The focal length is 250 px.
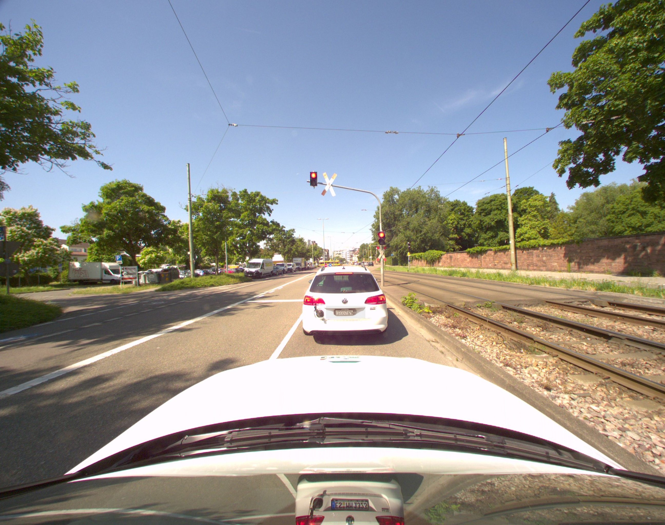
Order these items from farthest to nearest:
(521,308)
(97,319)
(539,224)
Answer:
(539,224) → (97,319) → (521,308)

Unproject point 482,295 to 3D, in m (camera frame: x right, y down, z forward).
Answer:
(5.26, 1.22, 8.96)

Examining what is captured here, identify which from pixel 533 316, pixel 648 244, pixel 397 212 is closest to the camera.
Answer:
pixel 533 316

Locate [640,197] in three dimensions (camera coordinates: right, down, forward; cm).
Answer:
(1435, -295, 1178)

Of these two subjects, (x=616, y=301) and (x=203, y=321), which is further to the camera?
(x=616, y=301)

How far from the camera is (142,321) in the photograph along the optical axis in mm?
7175

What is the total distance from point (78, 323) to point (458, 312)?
11610mm

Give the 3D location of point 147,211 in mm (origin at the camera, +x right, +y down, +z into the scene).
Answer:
(-16578, -4303, 21760)

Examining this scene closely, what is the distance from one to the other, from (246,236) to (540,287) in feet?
109

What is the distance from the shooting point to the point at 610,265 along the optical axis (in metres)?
13.4

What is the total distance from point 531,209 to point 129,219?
86.2 metres

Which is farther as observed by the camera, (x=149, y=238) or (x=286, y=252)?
(x=286, y=252)

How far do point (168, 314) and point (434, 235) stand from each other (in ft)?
156

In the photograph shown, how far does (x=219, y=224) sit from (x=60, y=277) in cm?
3602

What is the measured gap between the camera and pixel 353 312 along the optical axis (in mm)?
4786

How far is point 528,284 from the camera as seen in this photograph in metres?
11.4

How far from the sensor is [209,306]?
9414mm

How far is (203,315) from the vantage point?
752cm

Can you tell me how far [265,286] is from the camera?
17.6 meters

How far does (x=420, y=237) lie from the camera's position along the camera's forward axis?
4901cm

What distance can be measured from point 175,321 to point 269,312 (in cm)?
251

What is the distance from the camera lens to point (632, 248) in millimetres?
12374
